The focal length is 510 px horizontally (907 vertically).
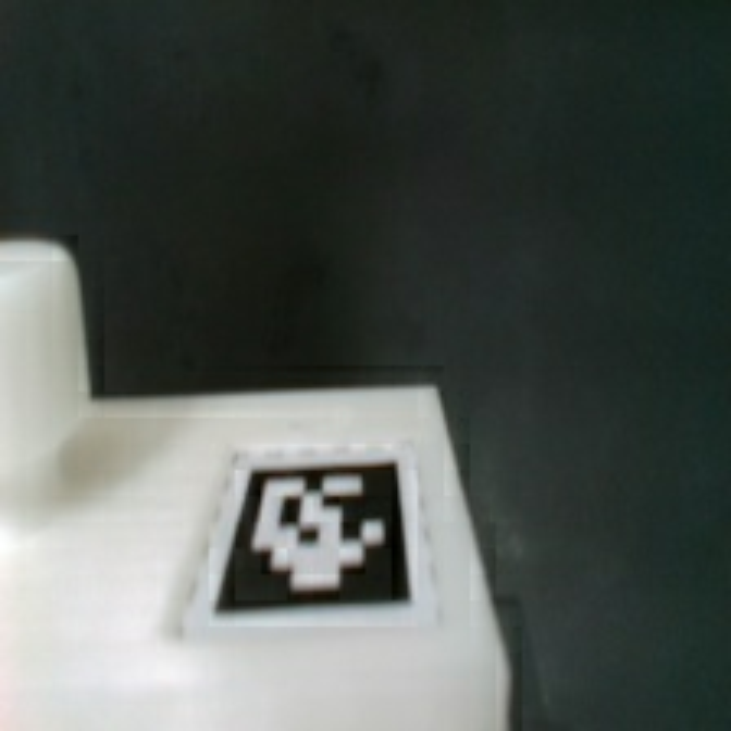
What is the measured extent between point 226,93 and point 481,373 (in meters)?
0.077

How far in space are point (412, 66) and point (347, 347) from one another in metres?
0.043

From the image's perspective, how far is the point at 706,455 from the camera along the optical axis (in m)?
0.151

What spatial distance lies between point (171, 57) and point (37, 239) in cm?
4.3

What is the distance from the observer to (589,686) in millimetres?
163

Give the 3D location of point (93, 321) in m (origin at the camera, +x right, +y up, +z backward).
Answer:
(-0.071, 0.006, -0.132)

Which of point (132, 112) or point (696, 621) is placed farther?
point (696, 621)

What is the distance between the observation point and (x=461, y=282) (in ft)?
0.447

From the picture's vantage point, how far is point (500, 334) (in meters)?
0.140

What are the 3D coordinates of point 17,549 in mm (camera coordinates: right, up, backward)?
(-44, -13, -65)

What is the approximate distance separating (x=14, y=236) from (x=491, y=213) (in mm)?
119

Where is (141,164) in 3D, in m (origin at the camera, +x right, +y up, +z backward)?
(-0.055, 0.027, -0.126)

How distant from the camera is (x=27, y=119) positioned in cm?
12.2

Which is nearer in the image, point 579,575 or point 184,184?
point 184,184

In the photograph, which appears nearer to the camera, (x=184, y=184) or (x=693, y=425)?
(x=184, y=184)

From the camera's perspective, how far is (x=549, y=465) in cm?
14.8

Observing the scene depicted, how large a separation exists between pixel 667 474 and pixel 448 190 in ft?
0.268

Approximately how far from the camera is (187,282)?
132 mm

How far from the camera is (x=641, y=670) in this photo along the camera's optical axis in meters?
0.164

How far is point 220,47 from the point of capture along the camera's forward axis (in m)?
0.122

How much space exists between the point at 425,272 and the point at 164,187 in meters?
0.066
